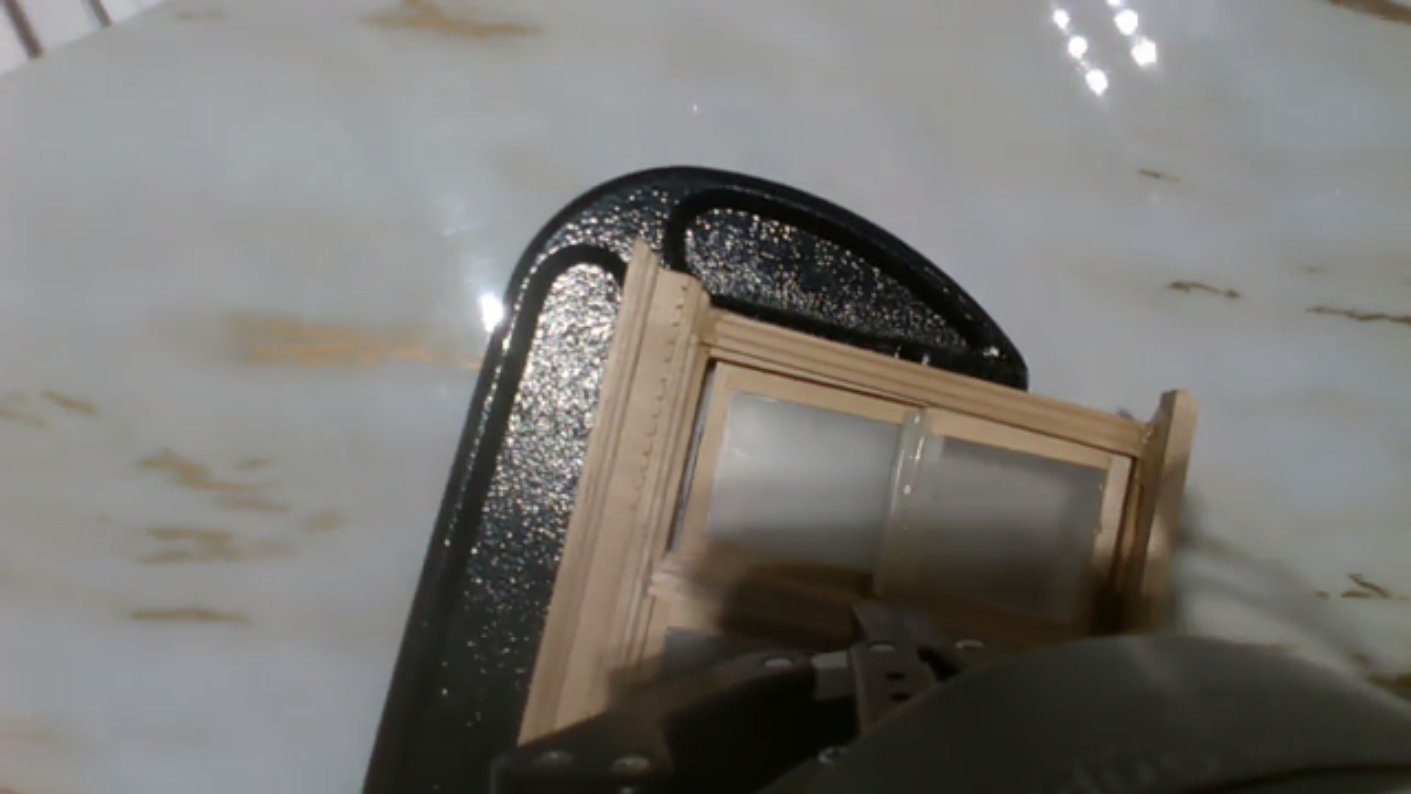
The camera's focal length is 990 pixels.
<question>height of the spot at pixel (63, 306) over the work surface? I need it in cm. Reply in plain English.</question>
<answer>It's 0.0 cm up.</answer>
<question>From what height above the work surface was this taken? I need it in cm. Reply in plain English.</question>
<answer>The camera is at 27.5 cm.</answer>
